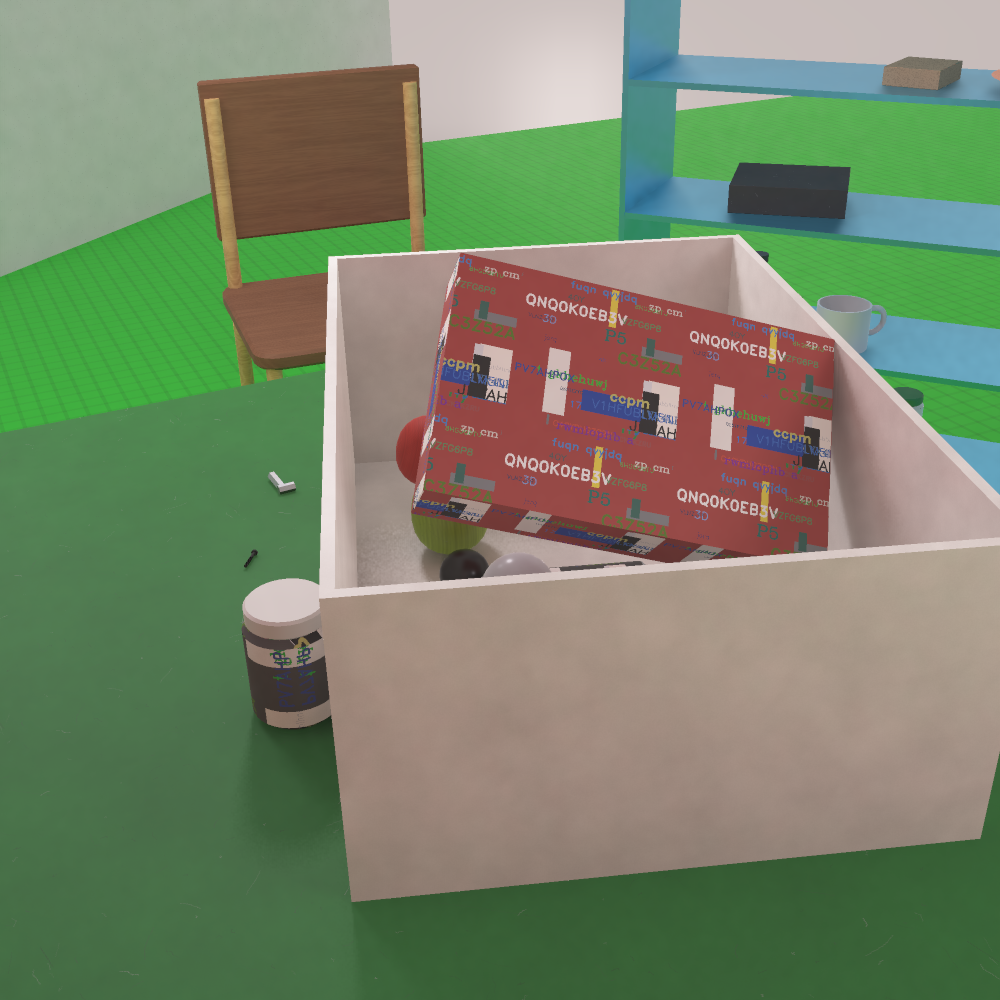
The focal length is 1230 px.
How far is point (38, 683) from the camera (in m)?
0.95
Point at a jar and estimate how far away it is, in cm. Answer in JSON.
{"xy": [286, 654], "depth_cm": 85.6}
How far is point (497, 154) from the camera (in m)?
5.39
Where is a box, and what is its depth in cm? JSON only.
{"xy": [624, 421], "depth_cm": 88.6}
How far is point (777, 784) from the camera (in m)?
0.74
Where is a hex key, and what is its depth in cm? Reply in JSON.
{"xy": [281, 485], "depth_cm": 121.5}
